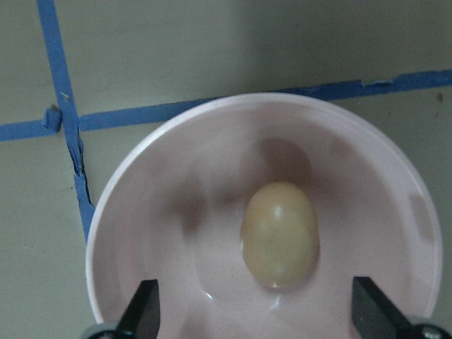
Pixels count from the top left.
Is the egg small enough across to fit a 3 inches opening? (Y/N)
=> Y.
